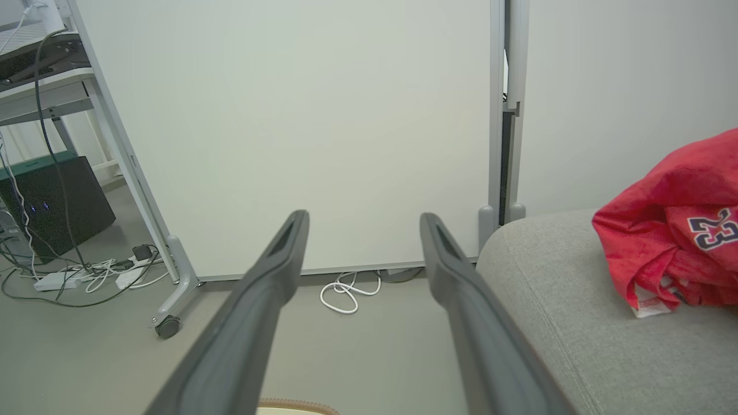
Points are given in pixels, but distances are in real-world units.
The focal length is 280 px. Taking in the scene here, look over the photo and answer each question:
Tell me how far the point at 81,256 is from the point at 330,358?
59.18 inches

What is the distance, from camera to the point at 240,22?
62.8cm

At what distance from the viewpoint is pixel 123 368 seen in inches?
28.99

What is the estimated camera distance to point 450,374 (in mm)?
602

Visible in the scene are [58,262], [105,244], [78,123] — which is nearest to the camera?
[58,262]

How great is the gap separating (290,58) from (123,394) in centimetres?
91.3

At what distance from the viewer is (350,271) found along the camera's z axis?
3.204 ft

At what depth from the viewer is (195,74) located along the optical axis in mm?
683

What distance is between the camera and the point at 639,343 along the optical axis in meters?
0.230

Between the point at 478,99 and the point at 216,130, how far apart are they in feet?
2.177

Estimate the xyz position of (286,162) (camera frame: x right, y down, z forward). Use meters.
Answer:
(-0.215, -0.118, 0.759)

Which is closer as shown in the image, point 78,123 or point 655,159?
point 655,159

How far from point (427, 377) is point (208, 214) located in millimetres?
744

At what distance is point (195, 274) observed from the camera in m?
0.955

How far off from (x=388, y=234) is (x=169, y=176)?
65.9 centimetres

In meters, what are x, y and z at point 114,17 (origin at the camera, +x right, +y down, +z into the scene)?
(-0.607, -0.459, 0.641)

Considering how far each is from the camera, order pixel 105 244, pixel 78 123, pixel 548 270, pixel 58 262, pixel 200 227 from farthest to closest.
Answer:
pixel 78 123 → pixel 105 244 → pixel 58 262 → pixel 200 227 → pixel 548 270

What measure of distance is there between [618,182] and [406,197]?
1.787 ft

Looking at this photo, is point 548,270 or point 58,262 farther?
point 58,262

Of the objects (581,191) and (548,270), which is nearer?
(548,270)

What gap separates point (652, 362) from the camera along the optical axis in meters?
0.214

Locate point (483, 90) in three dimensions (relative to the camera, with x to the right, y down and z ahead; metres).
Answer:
(0.270, -0.268, 0.644)

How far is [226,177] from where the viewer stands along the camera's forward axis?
2.599ft
